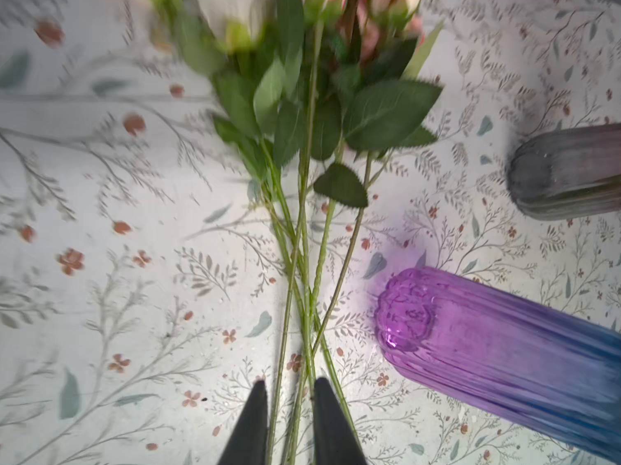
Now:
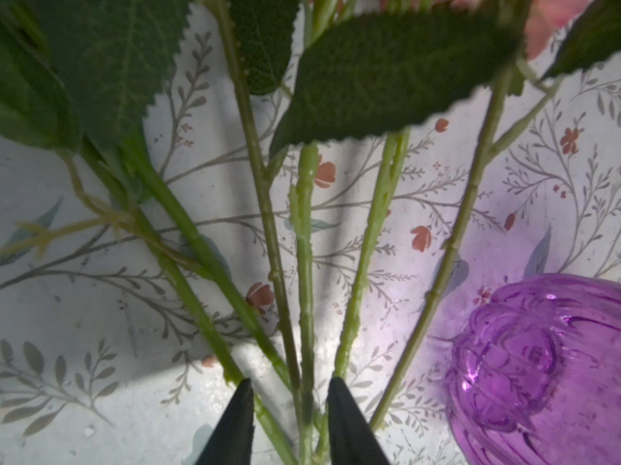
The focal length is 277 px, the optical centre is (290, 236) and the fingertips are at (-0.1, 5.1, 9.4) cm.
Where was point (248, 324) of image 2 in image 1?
[290, 265]
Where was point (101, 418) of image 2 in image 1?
[226, 296]
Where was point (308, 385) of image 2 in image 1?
[313, 297]
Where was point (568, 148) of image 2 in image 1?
[432, 215]
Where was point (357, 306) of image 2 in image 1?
[335, 269]
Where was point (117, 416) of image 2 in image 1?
[232, 297]
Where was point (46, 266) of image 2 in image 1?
[222, 226]
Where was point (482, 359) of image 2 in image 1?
[392, 310]
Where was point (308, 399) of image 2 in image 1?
[311, 310]
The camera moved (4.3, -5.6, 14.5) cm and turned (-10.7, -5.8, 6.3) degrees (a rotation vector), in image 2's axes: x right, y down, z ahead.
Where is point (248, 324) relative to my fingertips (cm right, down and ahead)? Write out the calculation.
Same point in image 1: (290, 265)
Lens distortion: small
Without the rotation = (290, 265) rotated by (10.7, 5.8, -6.3) degrees = (318, 211)
Disparity in y = 211 − 324 = -113 px
Pixels from centre = 211 − 236 = -25 px
Depth = (focal length × move down − pixels from centre × move ahead) ÷ disparity = (277 × (-5.6) − (-25) × 14.5) ÷ (-113) = (-1551.2 − (-362.5)) ÷ (-113) = -1188.7 ÷ (-113) = 10.5 cm
Right of the camera ≈ -1.6 cm
Down from the camera ≈ 3.1 cm
From the fingertips = (right, down, depth) − fingertips = (-1.6, 3.1, 10.5) − (-0.1, 5.1, 9.4) = (-1.5, -2.0, 1.1) cm
Between the fingers? no
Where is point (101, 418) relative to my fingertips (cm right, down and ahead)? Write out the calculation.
Same point in image 1: (226, 296)
Lens distortion: small
Without the rotation = (226, 296) rotated by (10.7, 5.8, -6.3) degrees = (260, 248)
Disparity in y = 248 − 418 = -170 px
Pixels from centre = 248 − 236 = 12 px
Depth = (focal length × move down − pixels from centre × move ahead) ÷ disparity = (277 × (-5.6) − 12 × 14.5) ÷ (-170) = (-1551.2 − 174) ÷ (-170) = -1725.2 ÷ (-170) = 10.1 cm
Right of the camera ≈ -6.9 cm
Down from the camera ≈ 6.2 cm
From the fingertips = (right, down, depth) − fingertips = (-6.9, 6.2, 10.1) − (-0.1, 5.1, 9.4) = (-6.8, 1.1, 0.7) cm
Between the fingers? no
